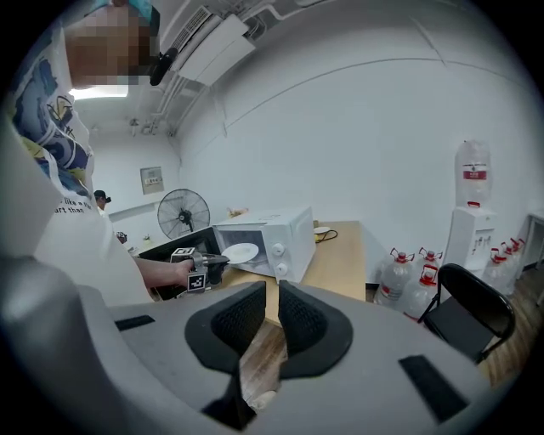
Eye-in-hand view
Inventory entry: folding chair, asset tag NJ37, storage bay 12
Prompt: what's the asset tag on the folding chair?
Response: NJ37

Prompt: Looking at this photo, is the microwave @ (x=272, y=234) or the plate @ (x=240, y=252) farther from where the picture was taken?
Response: The plate is further.

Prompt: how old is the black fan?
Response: Can't tell its age from a photo.

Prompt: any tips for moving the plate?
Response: Keep it level and grip the rim firmly.

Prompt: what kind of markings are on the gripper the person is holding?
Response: It has black and white square fiducial-style markers on it.

